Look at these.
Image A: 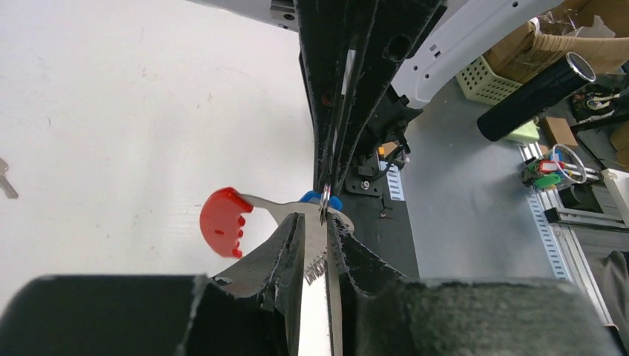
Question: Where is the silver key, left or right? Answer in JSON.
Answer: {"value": "left"}

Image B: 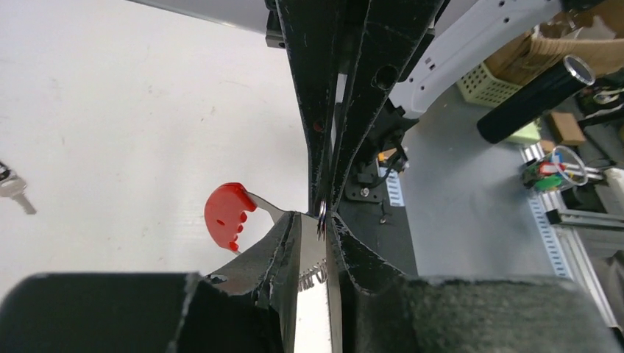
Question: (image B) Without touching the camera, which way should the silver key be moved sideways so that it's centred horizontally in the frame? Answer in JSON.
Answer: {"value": "right"}

